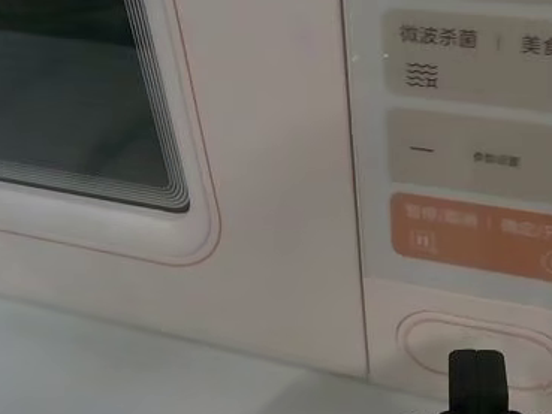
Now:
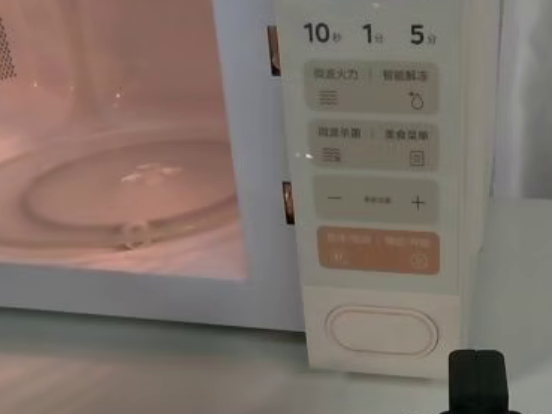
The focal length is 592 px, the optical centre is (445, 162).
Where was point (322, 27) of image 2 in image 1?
out of view
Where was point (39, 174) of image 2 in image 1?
hidden
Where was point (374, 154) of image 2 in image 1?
[499, 80]
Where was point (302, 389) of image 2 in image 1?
[361, 406]
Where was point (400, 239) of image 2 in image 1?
[527, 226]
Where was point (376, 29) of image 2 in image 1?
out of view
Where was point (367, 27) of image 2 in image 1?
out of view
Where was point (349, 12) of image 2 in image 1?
out of view
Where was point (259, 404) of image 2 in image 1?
out of view
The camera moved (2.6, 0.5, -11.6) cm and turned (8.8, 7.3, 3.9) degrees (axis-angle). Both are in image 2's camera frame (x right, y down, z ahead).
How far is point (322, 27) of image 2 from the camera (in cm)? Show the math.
Same point in image 1: out of view, so can't triangulate
Depth by eye: about 24.4 cm
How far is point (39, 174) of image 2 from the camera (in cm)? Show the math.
Same point in image 1: hidden, so can't triangulate
Depth by eye: about 47.0 cm
